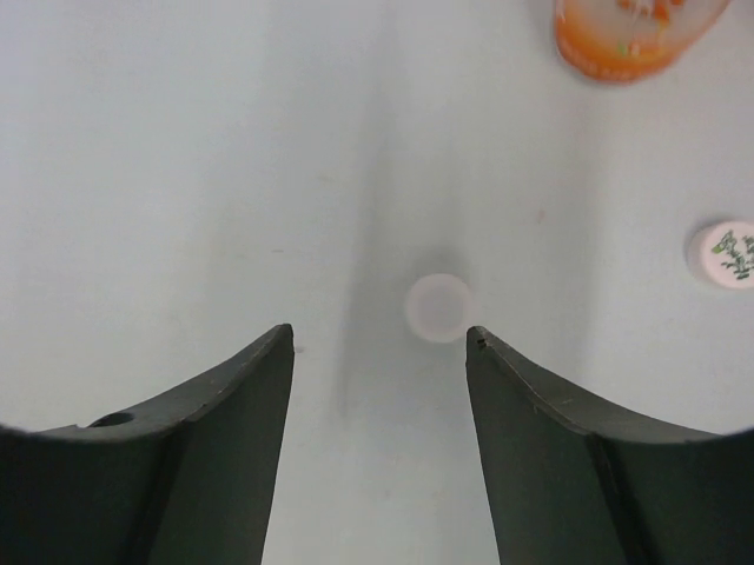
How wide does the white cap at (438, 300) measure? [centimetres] 3.4 centimetres.
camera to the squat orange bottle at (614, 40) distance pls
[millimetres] 189 millimetres.
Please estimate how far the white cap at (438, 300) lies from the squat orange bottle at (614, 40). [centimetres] 13.6 centimetres.
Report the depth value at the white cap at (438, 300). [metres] 0.232 metres.
